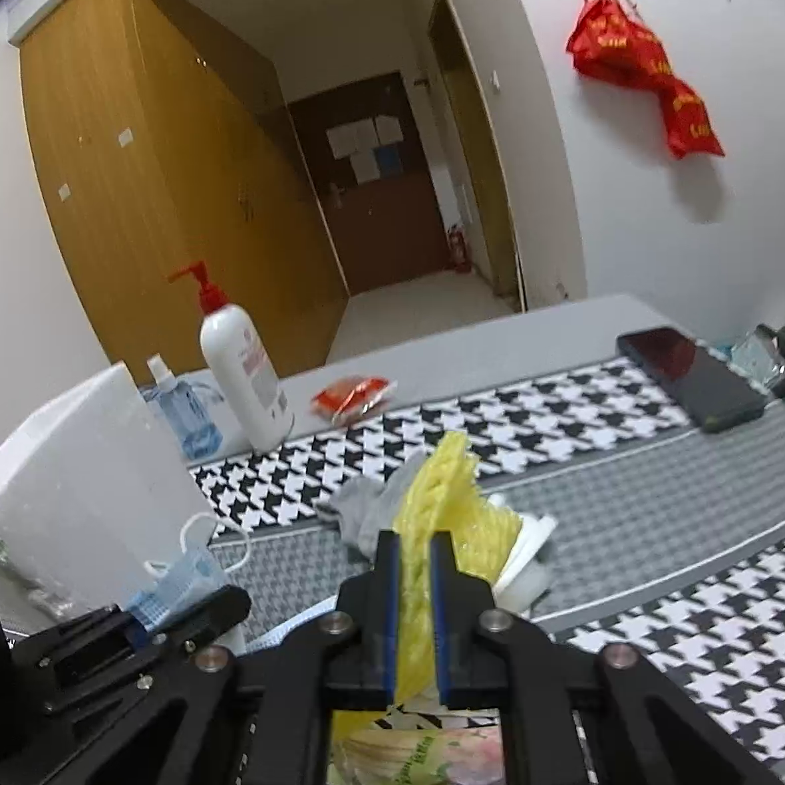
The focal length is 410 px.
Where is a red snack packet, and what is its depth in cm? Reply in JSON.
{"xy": [352, 396], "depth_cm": 38.7}
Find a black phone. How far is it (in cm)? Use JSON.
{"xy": [688, 376], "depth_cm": 29.4}
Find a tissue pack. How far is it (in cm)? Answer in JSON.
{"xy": [413, 760], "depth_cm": 11.6}
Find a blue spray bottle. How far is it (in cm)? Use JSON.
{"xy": [179, 410], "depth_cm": 40.3}
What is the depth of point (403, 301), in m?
3.206
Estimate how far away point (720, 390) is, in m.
0.267
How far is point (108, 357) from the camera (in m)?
1.346
